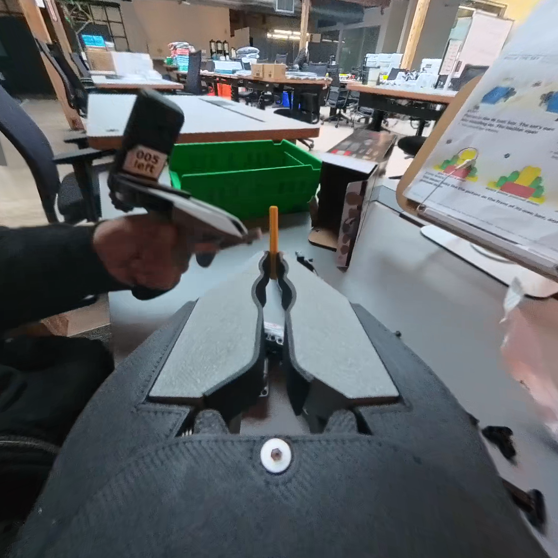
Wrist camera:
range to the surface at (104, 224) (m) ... 0.259
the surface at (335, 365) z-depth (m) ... 0.073
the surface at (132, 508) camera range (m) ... 0.043
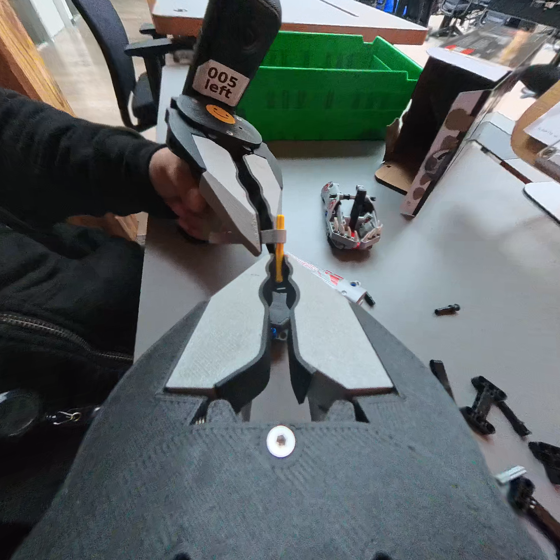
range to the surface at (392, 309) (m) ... 0.239
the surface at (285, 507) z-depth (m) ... 0.041
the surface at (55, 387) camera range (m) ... 0.176
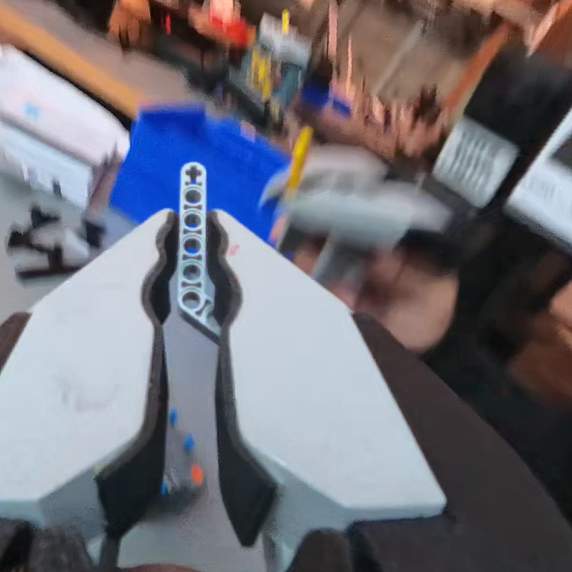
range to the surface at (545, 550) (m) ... 0.067
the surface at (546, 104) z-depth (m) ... 0.278
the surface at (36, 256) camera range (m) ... 0.348
